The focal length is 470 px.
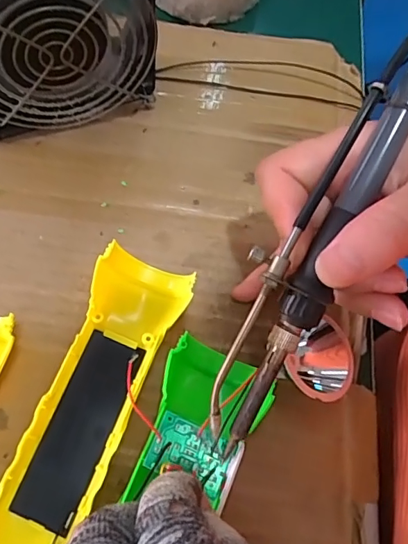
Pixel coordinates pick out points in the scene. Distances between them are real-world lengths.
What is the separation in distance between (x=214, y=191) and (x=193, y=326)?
0.090 m

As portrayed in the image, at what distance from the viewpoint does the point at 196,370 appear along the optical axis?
0.835 ft

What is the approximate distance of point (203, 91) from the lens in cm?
32.5

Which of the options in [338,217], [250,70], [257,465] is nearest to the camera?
[338,217]

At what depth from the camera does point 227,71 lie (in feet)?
1.086

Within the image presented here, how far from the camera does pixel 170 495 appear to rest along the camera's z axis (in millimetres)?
163

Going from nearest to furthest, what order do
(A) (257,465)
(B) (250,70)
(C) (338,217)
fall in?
1. (C) (338,217)
2. (A) (257,465)
3. (B) (250,70)

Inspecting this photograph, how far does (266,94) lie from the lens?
1.081 feet

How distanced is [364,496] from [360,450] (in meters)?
0.021

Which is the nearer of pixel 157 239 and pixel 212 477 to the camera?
pixel 212 477

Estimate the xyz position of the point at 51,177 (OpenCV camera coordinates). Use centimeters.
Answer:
(-9.8, -6.1, 29.2)

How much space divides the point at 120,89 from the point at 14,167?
8.4cm

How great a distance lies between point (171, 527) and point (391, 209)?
0.454ft

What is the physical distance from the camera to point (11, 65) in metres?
0.244

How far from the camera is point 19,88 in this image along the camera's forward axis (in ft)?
0.851

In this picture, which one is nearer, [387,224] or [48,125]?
[387,224]

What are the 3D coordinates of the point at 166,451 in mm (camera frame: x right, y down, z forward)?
(-18, 82, 219)

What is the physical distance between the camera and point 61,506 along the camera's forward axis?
33.0 cm

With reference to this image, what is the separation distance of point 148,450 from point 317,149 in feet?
0.521

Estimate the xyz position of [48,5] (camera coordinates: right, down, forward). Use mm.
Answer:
(-77, -132, 220)

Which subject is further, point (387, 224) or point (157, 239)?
point (157, 239)

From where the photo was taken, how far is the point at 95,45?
25.1 cm

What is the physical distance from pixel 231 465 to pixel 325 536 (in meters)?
0.066
